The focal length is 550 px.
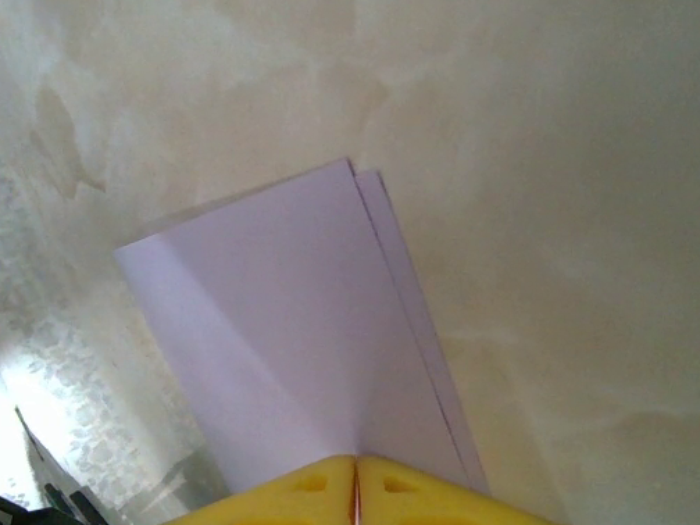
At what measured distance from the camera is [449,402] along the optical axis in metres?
0.07

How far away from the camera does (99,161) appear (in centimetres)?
12.4

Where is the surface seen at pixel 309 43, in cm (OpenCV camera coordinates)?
(-0.5, -2.5, 6.2)

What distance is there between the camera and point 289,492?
0.07 meters

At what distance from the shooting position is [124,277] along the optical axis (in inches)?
5.74

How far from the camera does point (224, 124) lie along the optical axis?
0.266ft

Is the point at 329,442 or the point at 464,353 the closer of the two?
the point at 464,353

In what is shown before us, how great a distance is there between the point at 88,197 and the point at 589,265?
0.422 feet

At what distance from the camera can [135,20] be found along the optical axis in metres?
0.09

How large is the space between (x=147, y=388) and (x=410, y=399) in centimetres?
12.6

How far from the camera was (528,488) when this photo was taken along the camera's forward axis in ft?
0.21

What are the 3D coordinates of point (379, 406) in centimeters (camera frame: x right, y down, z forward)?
(0.4, 2.1, 8.1)

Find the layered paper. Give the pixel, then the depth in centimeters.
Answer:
(288, 313), 8.9 centimeters

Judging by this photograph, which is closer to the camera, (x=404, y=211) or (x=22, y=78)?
(x=404, y=211)

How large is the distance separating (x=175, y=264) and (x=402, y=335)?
63mm

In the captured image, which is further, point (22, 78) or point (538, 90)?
point (22, 78)

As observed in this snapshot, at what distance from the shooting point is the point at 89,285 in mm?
175

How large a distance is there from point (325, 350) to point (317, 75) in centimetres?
4.2
